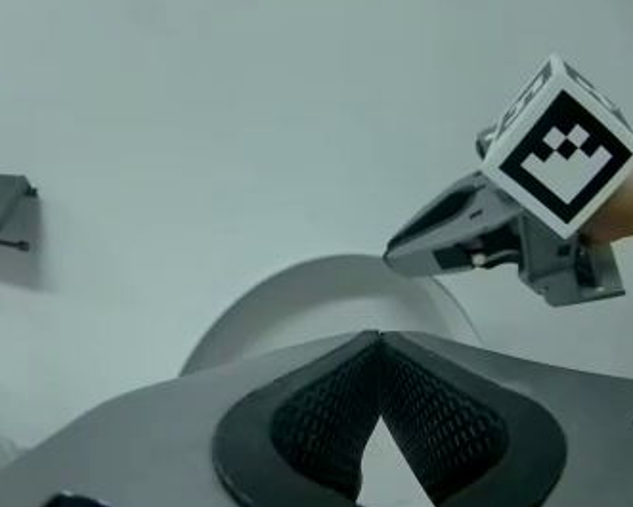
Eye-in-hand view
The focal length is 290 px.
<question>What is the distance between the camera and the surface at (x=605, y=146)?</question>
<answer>About 90 mm.</answer>
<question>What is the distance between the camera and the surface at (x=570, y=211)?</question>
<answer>About 113 mm.</answer>
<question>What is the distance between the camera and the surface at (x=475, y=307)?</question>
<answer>About 481 mm.</answer>
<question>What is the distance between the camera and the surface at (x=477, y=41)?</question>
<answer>About 383 mm.</answer>
